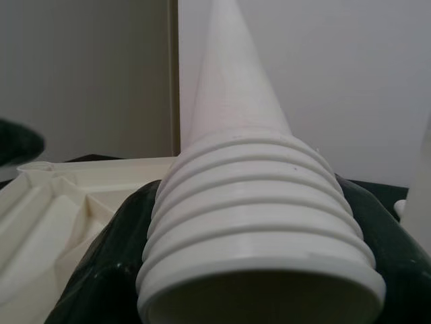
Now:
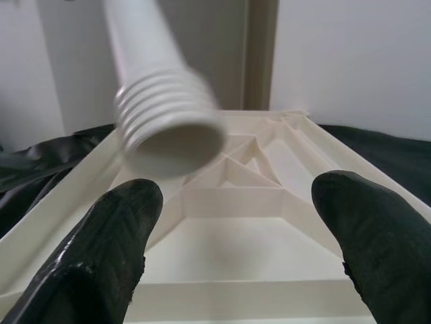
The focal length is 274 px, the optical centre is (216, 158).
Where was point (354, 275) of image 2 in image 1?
on the gripper
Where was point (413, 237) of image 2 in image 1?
on the gripper
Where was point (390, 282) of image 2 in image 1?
on the gripper
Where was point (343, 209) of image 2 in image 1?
on the gripper
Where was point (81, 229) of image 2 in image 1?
on the gripper
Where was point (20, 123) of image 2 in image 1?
out of view
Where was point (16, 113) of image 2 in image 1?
out of view
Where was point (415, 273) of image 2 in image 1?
on the gripper
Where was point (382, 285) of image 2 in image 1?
on the gripper
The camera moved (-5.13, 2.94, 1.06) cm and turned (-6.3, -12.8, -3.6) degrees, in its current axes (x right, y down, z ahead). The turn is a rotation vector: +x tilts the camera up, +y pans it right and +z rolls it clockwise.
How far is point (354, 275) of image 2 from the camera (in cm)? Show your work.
Match in image 1: it moves with the camera, so can't triangulate
Depth: about 8.1 cm
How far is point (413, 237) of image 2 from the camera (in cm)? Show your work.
Match in image 1: it moves with the camera, so can't triangulate
Depth: about 6.0 cm
